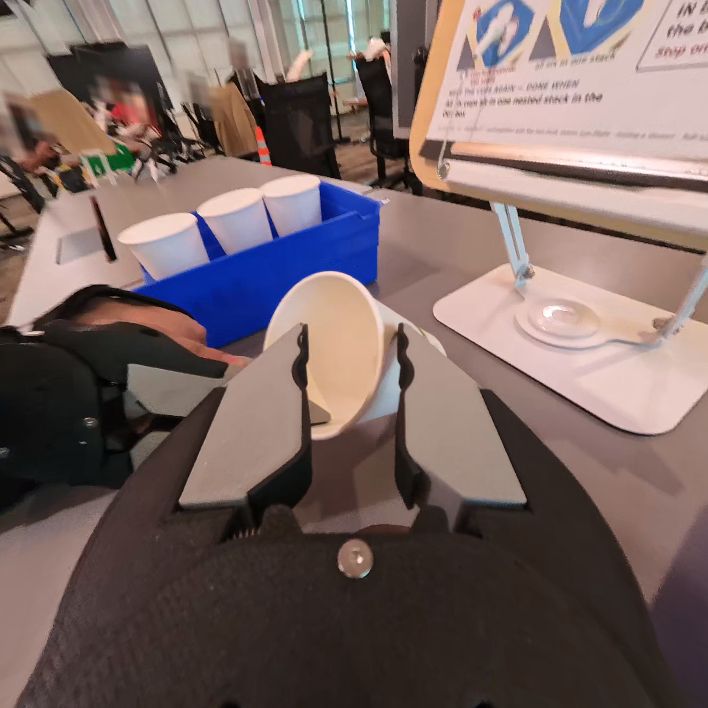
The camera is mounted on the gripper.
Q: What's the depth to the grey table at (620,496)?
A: 19.0 cm
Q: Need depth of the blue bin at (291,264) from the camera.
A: 33.3 cm
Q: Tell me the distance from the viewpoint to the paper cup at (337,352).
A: 17.6 cm
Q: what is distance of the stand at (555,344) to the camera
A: 28.0 cm
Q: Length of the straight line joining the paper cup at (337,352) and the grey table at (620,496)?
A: 20.2 cm
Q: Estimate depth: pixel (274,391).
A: 9.1 cm
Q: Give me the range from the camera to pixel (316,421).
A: 16.3 cm
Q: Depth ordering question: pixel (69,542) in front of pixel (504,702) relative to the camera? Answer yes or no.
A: no
